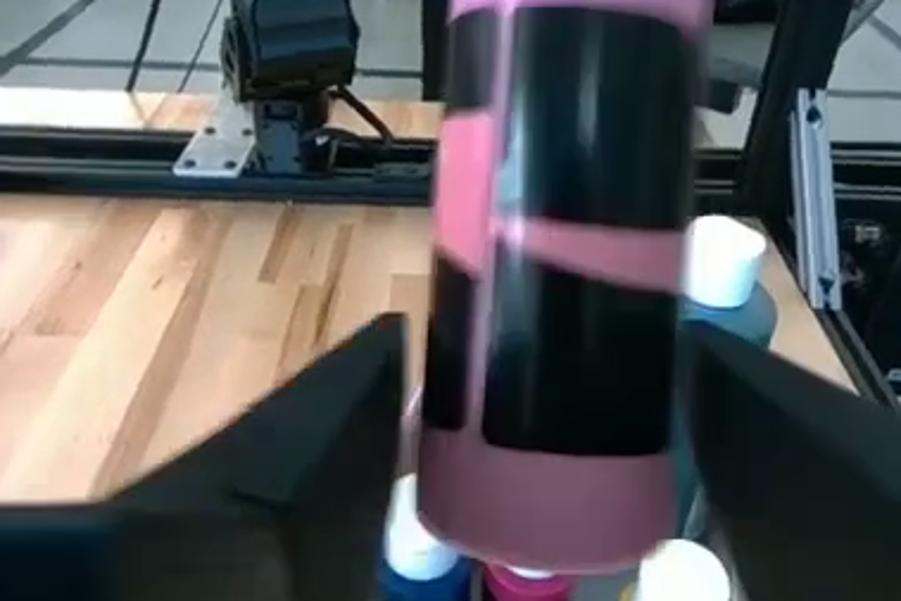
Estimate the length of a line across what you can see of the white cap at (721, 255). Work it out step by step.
Real size ≈ 3.2 cm
Edge pixels: (710, 304), (731, 219)
Apparent size = √((731 − 710)² + (304 − 219)²) = 88 px
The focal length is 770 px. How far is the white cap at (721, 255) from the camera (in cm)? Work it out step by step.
Depth = focal length × real size ÷ apparent size = 770 × 3.2 ÷ 88 = 28.0 cm
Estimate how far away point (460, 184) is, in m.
0.093
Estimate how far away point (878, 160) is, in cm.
64.0
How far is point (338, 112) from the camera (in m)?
0.696
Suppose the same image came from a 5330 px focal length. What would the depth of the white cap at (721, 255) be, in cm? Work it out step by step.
Depth = focal length × real size ÷ apparent size = 5330 × 3.2 ÷ 88 = 193.8 cm
